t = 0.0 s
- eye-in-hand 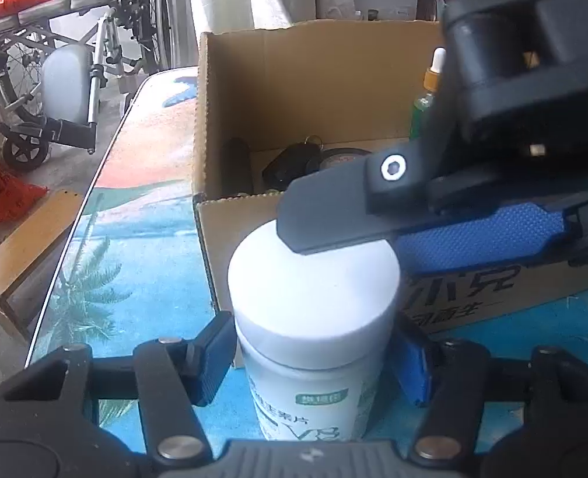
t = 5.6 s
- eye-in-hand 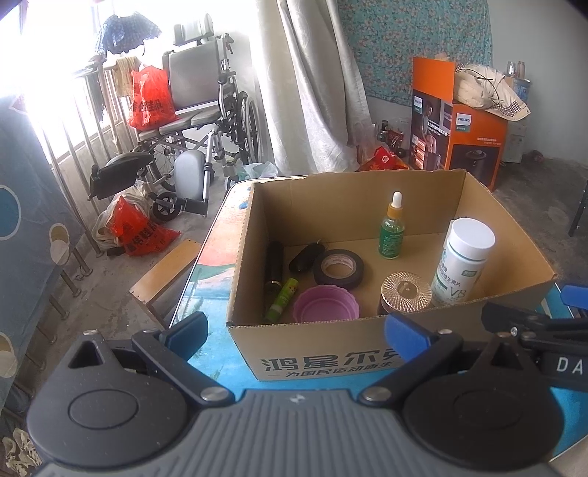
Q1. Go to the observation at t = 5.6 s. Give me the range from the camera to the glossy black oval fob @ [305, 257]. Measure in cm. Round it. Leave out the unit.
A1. 39

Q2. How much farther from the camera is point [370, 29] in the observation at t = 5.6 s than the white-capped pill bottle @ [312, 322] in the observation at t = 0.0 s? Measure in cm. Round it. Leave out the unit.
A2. 125

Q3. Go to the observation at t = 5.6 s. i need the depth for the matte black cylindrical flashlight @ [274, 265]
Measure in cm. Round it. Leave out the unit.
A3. 38

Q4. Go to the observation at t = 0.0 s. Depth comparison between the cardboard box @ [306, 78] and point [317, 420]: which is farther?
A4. cardboard box @ [306, 78]

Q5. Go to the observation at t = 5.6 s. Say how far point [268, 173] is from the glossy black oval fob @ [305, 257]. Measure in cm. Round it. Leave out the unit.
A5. 104

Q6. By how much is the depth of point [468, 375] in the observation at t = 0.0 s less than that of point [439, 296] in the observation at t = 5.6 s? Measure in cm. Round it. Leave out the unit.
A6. 22

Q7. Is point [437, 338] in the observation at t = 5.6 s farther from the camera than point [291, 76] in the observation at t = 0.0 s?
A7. No

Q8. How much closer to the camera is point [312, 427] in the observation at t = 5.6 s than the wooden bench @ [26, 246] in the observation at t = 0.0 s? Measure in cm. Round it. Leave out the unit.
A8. 68

